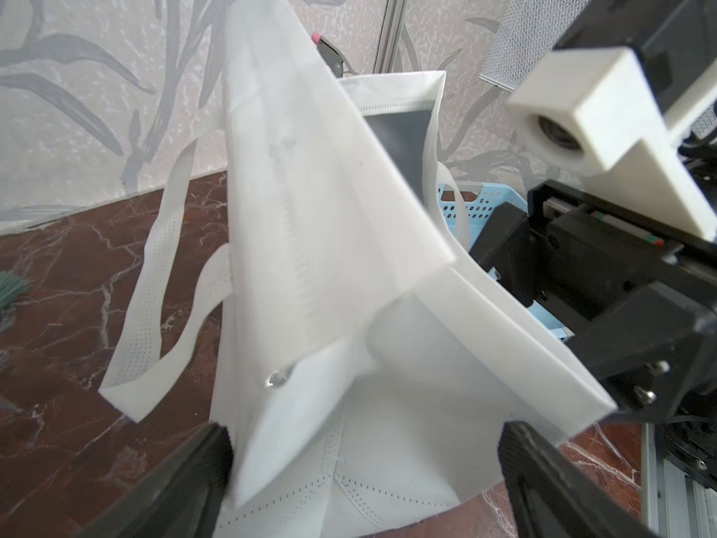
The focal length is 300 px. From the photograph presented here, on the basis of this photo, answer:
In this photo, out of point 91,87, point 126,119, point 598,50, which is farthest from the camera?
point 126,119

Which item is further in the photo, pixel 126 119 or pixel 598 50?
pixel 126 119

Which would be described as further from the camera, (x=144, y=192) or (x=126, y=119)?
(x=144, y=192)

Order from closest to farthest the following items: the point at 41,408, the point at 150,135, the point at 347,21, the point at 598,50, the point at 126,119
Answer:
the point at 598,50, the point at 41,408, the point at 126,119, the point at 150,135, the point at 347,21

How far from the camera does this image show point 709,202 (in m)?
0.12

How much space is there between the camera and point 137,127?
448mm

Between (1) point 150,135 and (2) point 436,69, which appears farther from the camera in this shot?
(2) point 436,69

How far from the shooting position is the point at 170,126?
48.1 cm

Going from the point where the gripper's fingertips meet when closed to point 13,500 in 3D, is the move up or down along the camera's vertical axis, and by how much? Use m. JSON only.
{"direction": "down", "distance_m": 0.104}

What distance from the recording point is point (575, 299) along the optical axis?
0.16m

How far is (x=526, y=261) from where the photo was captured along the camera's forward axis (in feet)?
0.56

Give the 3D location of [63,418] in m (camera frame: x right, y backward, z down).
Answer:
(-0.246, -0.257, 0.117)

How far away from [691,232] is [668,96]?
0.194ft

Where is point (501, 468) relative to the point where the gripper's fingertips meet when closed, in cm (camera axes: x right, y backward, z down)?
(4.7, -0.8, 1.4)

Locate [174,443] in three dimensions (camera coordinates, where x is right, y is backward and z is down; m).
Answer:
(-0.157, -0.261, 0.139)

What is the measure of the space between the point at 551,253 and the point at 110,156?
557 mm

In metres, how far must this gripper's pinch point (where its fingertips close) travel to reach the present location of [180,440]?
0.24

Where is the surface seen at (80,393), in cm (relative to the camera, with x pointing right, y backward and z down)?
(-24.5, -27.1, 10.3)

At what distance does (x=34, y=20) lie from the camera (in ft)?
1.07

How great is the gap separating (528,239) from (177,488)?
17.6 cm

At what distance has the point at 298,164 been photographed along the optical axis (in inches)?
3.38

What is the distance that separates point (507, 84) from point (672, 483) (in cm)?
58.7

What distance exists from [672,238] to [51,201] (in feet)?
2.03

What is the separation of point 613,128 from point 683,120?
0.91 inches

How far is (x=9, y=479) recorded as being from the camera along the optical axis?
0.741 feet

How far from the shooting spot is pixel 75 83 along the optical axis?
0.38m

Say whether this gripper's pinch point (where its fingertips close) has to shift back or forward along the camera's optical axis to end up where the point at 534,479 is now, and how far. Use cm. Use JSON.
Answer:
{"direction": "back", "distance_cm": 1.8}
